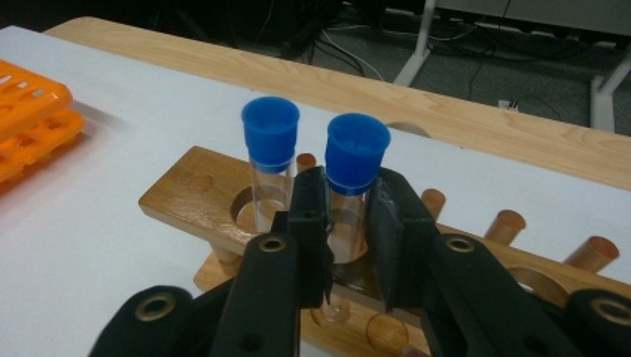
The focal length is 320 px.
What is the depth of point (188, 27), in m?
1.388
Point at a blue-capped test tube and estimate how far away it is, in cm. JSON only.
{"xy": [270, 115], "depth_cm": 8.5}
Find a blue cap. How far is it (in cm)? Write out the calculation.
Pixel: (347, 177)
Edge pixels: (352, 193), (360, 115)
Size in pixels = √((360 - 352)² + (193 - 115)²) = 78 px
True size ≈ 1.9 cm
Depth = focal length × true size / size in pixels = 320 × 1.9 / 78 = 7.8 cm
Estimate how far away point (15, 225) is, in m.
0.221
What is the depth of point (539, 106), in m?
1.313
